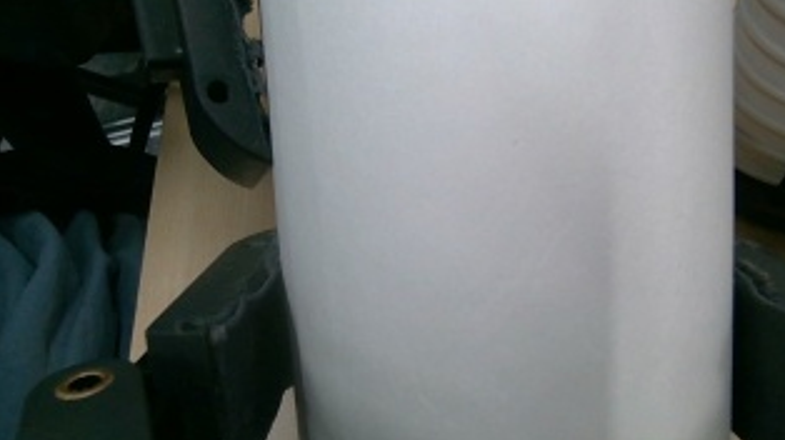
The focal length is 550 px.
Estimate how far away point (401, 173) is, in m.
0.061
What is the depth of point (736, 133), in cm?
21.8
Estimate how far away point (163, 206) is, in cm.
28.2
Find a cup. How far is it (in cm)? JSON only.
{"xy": [503, 221], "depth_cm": 6.0}
